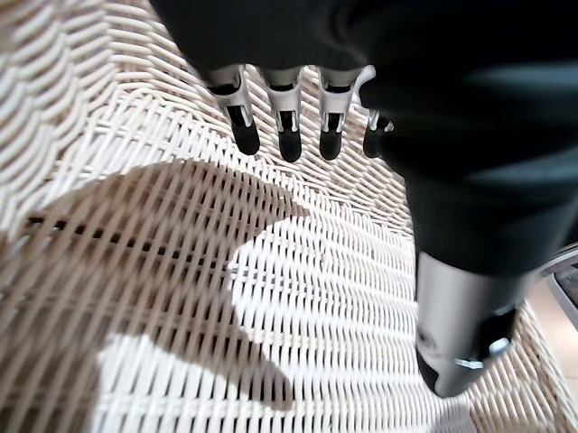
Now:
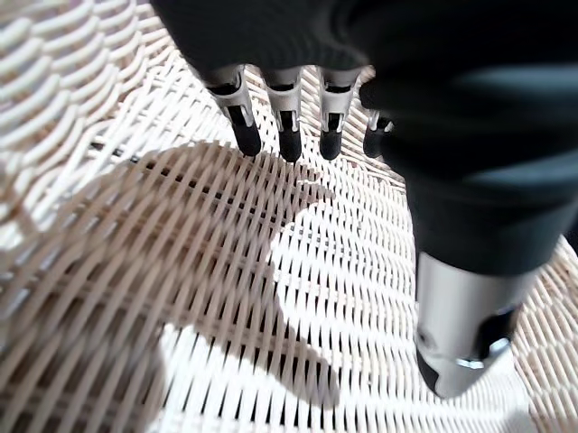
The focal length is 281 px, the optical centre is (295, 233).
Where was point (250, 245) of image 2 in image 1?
[211, 304]
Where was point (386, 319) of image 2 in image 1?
[345, 356]
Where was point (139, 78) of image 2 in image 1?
[80, 125]
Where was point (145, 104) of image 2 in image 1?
[88, 157]
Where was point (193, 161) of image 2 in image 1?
[147, 217]
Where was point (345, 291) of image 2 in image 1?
[307, 334]
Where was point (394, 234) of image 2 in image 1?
[354, 262]
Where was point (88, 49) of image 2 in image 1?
[17, 117]
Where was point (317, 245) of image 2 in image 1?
[279, 290]
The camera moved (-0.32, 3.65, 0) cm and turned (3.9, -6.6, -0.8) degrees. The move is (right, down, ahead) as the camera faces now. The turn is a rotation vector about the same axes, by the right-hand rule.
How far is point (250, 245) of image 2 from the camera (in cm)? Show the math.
Same point in image 1: (211, 304)
Lens distortion: small
Corrected for the turn = (211, 304) rotated by (-3.9, 6.6, 0.8) degrees = (243, 322)
Shift in y = 322 − 245 = 77 px
Pixels from centre = 322 − 233 = 89 px
Depth = (focal length × move down − pixels from centre × move ahead) ÷ shift = (281 × 3.65 − 89 × 0) ÷ 77 = (1025.65 − 0) ÷ 77 = 1025.65 ÷ 77 = 13.3 cm
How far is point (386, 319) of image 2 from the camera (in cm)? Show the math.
Same point in image 1: (345, 356)
Lens distortion: small
Corrected for the turn = (345, 356) rotated by (-3.9, 6.6, 0.8) degrees = (380, 384)
Shift in y = 384 − 319 = 65 px
Pixels from centre = 384 − 233 = 151 px
Depth = (focal length × move down − pixels from centre × move ahead) ÷ shift = (281 × 3.65 − 151 × 0) ÷ 65 = (1025.65 − 0) ÷ 65 = 1025.65 ÷ 65 = 15.8 cm
